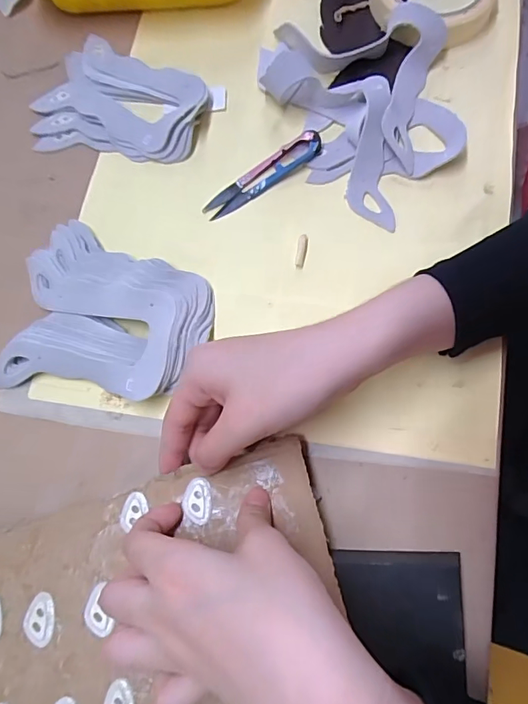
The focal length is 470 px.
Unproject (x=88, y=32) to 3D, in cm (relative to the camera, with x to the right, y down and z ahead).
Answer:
(-14.4, -26.9, 41.1)

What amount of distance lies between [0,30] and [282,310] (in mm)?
355

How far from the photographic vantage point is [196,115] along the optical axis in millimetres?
365

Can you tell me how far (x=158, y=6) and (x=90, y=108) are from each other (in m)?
0.111

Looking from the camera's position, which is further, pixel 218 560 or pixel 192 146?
pixel 192 146

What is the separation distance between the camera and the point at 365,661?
0.570ft

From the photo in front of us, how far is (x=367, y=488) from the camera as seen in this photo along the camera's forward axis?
0.959 ft

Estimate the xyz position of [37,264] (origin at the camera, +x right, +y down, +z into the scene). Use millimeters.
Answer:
(-158, -62, 351)

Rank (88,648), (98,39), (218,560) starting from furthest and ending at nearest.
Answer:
(98,39)
(88,648)
(218,560)

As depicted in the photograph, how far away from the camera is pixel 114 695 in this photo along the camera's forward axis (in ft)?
0.832

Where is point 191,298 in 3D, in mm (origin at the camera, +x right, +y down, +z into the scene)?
(-47, -36, 329)

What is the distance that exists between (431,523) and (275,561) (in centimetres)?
12.6

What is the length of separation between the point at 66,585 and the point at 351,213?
0.991ft

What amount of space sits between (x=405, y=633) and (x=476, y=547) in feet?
0.226

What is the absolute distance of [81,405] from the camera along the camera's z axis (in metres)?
0.332

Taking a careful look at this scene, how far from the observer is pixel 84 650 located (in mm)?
263

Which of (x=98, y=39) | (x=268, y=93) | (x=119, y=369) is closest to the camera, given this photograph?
(x=119, y=369)

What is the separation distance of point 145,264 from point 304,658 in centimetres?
25.6

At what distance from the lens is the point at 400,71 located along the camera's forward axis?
342mm

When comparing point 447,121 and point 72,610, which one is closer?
point 72,610

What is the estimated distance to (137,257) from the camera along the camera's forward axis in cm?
34.9

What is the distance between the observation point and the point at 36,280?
0.350 meters

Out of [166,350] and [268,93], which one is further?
[268,93]
